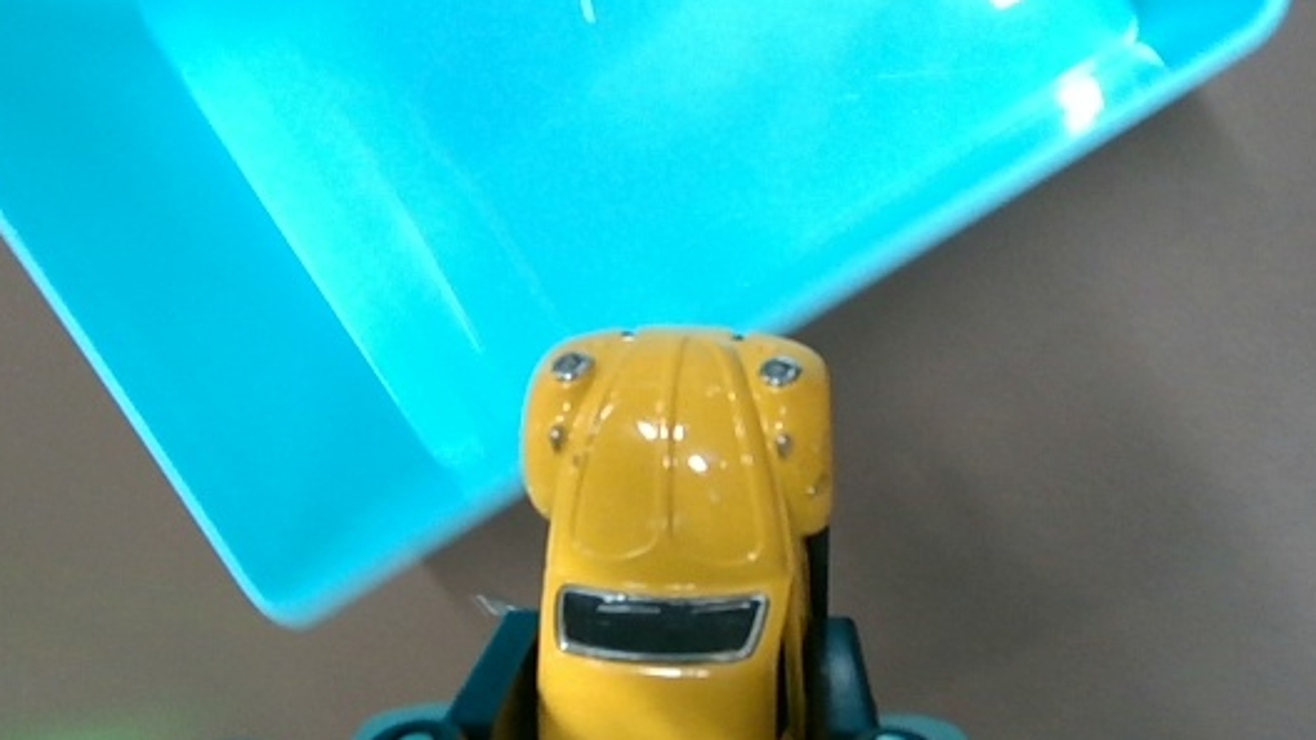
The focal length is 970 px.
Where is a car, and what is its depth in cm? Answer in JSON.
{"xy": [676, 444], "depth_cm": 14.4}
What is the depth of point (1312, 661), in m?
0.329
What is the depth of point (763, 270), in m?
0.341
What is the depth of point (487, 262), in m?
0.366
